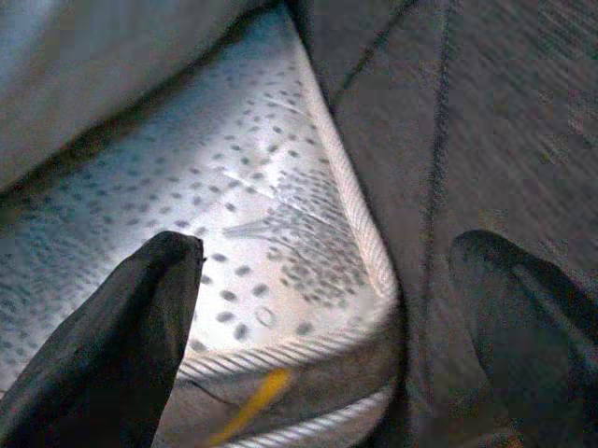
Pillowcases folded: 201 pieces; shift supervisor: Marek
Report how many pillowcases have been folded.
201 pillowcases have been folded.
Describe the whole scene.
The corner of what looks like a mattress, with a pale, dark-speckled top and ribbed piping along its edges, sits beside dark grey fabric with seams. A smooth, pale piece of cloth or bedding covers the upper left, and a yellow strip shows on the darker side below the corner. Two black gripper fingers reach in from the lower left and lower right.
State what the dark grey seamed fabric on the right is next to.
It is next to the pale, speckled padded corner that looks like part of a mattress.
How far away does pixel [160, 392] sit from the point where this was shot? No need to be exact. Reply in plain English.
It's about 76 millimeters away.
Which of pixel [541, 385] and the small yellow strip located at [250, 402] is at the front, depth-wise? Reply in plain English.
It looks like pixel [541, 385] is nearer.
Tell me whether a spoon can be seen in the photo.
No, there's no spoon.
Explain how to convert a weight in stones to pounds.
Multiply the number of stones by 14 to get pounds.
